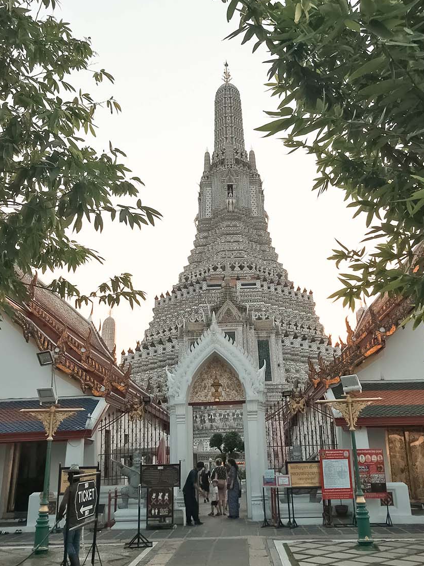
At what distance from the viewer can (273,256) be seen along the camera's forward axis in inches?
1950

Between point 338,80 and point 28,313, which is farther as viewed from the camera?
point 28,313

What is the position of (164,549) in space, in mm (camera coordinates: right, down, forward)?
(-794, 4432, 8602)

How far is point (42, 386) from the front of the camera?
1343cm

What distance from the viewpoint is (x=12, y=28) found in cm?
597

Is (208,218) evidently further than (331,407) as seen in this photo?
Yes

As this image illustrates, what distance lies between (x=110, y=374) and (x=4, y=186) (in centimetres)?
851

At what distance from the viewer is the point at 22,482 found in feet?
44.7

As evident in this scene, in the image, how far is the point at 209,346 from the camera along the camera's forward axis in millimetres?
12901

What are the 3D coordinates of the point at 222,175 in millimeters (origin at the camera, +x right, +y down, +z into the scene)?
(1137, -11621, 54058)

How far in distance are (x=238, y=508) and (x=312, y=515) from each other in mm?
1995

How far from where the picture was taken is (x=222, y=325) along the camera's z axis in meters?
36.7

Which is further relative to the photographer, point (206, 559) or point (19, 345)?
point (19, 345)

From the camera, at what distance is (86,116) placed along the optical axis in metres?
7.01

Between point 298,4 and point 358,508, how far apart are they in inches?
318

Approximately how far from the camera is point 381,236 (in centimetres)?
405

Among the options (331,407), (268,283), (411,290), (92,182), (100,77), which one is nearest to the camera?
(411,290)

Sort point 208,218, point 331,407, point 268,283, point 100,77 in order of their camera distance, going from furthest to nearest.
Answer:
point 208,218
point 268,283
point 331,407
point 100,77

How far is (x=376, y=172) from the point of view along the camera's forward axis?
167 inches

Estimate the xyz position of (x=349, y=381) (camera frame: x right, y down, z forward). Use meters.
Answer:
(2.54, 1.82, 9.37)

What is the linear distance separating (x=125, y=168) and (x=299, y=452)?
32.0 ft

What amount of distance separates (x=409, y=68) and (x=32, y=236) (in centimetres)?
394

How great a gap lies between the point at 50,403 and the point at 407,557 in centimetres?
650
